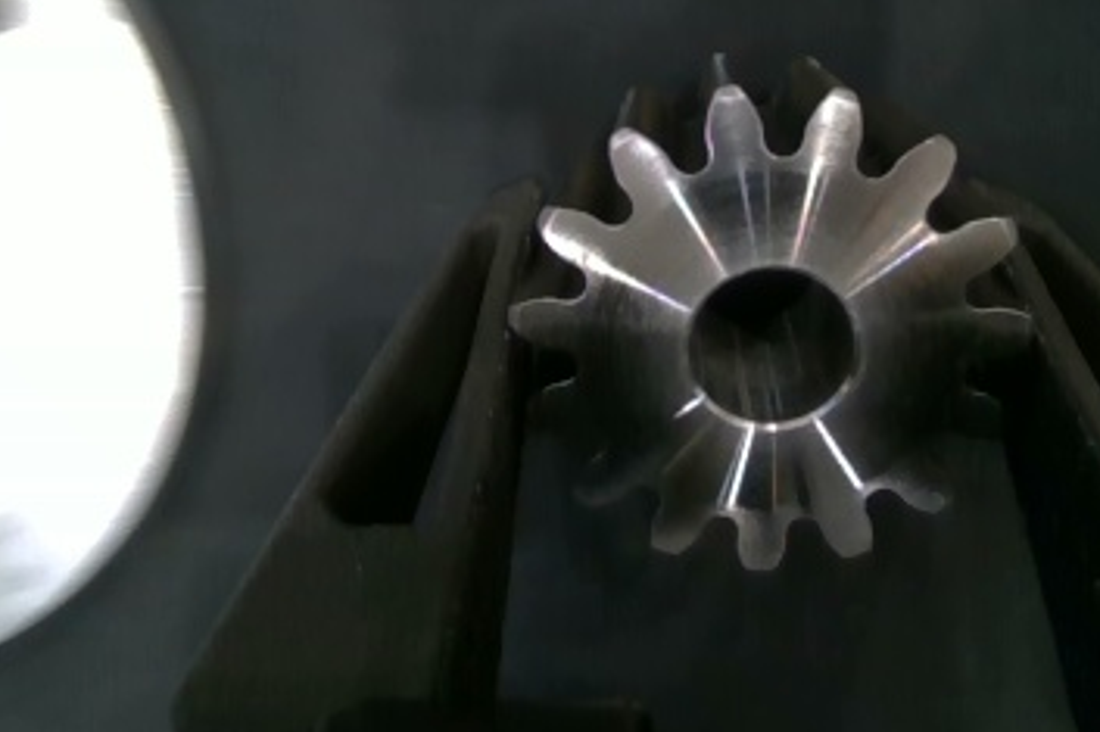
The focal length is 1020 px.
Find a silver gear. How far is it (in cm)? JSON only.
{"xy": [771, 331], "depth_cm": 10.4}
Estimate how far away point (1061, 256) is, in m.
0.100
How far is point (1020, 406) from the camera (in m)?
0.095
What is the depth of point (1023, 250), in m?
0.103
